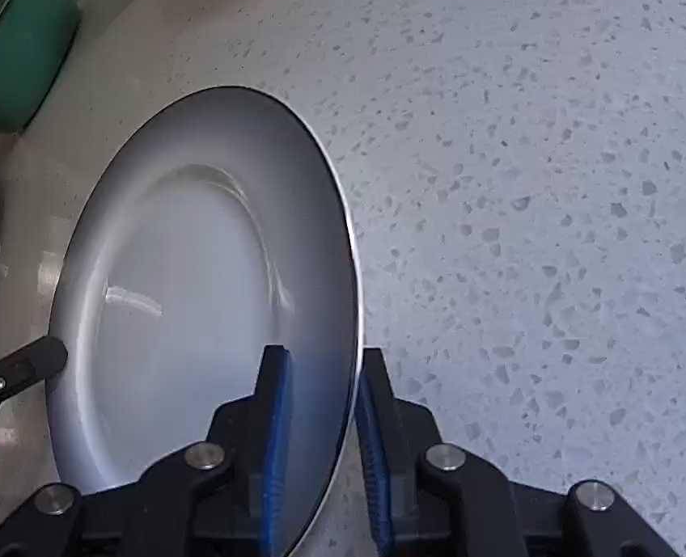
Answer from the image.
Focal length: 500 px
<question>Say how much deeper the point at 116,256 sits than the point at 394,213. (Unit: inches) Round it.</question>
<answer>3in</answer>
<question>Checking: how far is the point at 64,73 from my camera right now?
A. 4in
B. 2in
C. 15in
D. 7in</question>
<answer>C</answer>
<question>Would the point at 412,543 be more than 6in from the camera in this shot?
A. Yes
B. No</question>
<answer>B</answer>
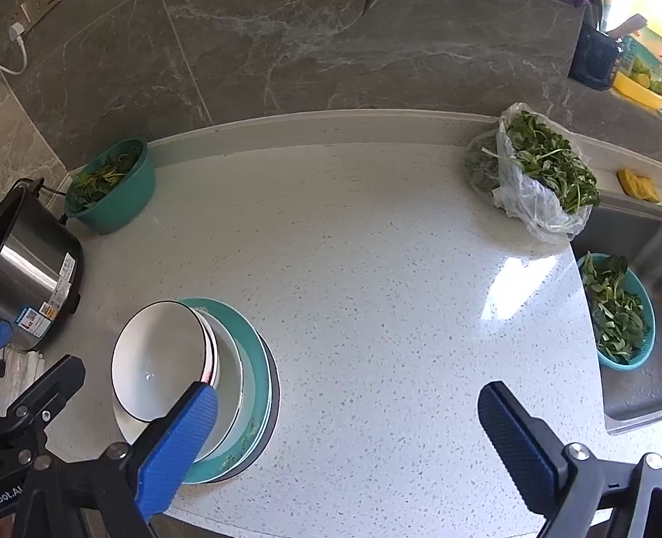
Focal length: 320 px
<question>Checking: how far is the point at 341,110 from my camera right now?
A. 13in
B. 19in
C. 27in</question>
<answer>B</answer>
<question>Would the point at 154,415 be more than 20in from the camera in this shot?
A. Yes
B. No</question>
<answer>B</answer>
